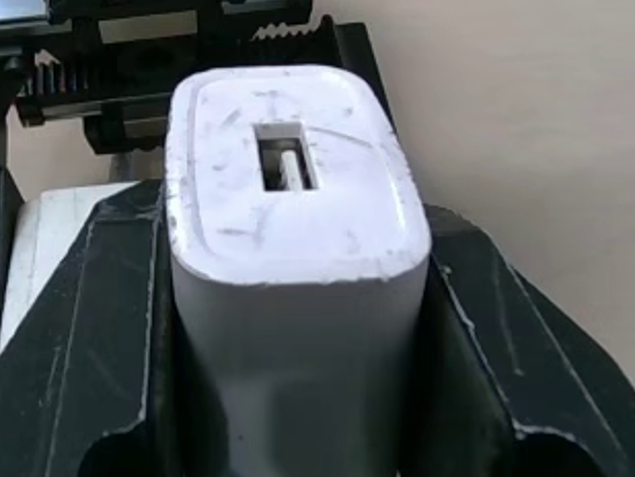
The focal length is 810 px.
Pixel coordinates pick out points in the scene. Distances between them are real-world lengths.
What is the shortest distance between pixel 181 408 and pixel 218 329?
1.1cm

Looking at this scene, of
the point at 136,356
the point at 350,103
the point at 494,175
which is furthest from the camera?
the point at 494,175

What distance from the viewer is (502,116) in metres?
0.22

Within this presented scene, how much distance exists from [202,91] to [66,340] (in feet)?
0.11

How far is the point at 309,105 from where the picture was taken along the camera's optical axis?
0.08m

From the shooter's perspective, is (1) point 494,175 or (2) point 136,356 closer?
(2) point 136,356

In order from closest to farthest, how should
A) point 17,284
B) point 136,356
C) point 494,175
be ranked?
point 136,356
point 17,284
point 494,175

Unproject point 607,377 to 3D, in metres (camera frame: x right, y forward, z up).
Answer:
(0.022, 0.069, -0.011)

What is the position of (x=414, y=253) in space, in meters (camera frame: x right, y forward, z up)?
(0.008, 0.069, -0.001)

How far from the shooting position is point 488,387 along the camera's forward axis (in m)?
0.07

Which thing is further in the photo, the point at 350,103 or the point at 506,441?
the point at 350,103

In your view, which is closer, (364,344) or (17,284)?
(364,344)

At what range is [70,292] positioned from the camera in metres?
0.07

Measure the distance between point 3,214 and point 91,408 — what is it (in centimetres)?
7.9

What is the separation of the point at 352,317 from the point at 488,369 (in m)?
0.01

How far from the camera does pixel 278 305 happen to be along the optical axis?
0.220 ft

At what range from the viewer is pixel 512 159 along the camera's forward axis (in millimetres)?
207

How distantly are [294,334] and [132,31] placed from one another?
9.7 centimetres

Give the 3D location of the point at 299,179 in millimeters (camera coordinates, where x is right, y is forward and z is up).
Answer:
(-2, 78, 6)

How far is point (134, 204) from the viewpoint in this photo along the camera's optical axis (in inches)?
3.34

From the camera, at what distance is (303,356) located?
70mm

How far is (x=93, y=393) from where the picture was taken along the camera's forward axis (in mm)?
61

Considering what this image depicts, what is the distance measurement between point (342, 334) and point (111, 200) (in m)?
0.03
